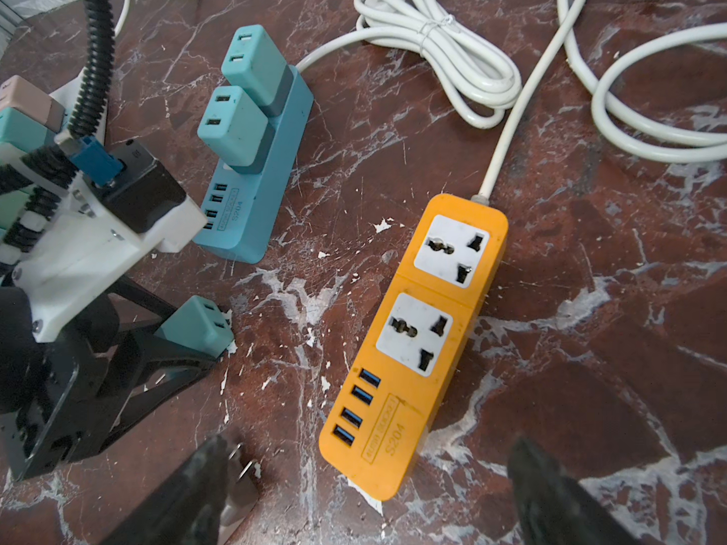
Q: Left or right of the gripper: the teal cube plug at (197, 327)?
A: left
Q: Left or right of the gripper: the blue power strip at (244, 197)?
A: left
Q: how much up/down does the arm need to go, in the gripper's own frame, to face the blue power strip at (244, 197) straight on
(in centimeters)
A: up: 0.9 centimeters
